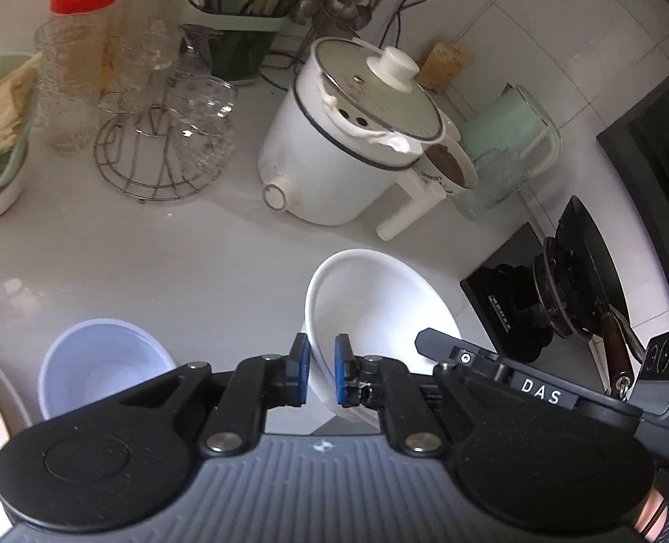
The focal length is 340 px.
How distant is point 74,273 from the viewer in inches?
10.21

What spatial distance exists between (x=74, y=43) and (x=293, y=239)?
36.7 centimetres

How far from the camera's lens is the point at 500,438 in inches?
2.29

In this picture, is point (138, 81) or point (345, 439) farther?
point (138, 81)

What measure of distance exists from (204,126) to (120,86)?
12.3cm

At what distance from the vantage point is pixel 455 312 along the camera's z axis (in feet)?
1.66

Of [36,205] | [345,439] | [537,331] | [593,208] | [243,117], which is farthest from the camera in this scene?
[593,208]

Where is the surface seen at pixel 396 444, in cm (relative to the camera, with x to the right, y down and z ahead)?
(1.3, 3.5, 6.2)

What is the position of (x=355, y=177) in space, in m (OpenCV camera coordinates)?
(0.023, -0.099, 0.351)

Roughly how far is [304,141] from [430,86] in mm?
762

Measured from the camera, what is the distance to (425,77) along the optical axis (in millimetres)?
843

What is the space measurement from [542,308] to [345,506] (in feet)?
2.26

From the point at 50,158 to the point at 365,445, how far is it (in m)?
0.44

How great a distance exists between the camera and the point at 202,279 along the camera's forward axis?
1.085 ft

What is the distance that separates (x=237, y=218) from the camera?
382 millimetres

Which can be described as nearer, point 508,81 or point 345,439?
point 345,439

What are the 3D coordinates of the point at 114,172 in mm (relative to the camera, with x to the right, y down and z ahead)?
(-252, -113, 317)

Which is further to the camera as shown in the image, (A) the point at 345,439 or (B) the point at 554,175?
(B) the point at 554,175

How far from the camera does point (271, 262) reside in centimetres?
38.0

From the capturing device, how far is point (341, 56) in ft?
0.98

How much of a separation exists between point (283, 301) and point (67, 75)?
362 mm

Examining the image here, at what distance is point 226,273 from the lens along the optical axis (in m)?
0.35

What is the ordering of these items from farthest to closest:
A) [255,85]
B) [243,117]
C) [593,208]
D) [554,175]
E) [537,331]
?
[554,175] > [593,208] > [537,331] > [255,85] > [243,117]
